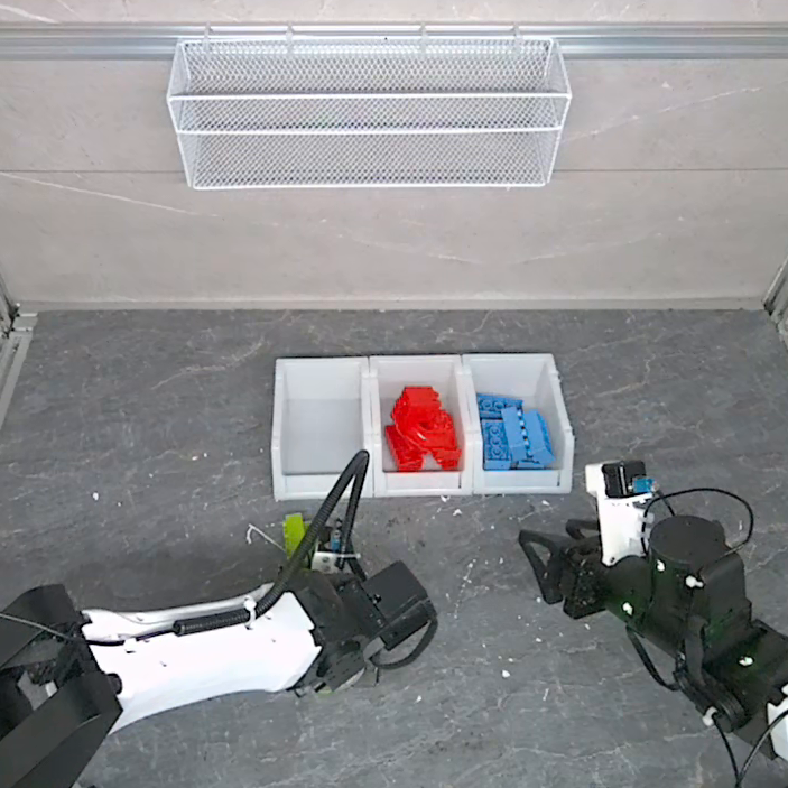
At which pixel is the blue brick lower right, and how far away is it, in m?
(517, 437), 1.013 m
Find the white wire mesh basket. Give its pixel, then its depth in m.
(480, 121), 0.903 m
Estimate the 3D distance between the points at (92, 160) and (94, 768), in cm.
72.7
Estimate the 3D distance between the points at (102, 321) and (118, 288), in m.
0.059
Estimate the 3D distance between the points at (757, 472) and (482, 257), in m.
0.469
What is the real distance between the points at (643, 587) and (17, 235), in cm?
94.8
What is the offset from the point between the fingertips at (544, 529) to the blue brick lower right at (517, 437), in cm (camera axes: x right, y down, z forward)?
0.6, -8.2, 17.1
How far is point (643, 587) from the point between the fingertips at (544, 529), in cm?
14.4
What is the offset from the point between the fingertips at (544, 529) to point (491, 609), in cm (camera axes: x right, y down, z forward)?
-3.9, 10.7, 9.0
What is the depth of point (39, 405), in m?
1.125
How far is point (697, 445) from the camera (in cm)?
108.3
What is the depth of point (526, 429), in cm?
102.7
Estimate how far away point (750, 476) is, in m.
1.049
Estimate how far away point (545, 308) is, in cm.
123.6
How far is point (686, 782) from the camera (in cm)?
81.8
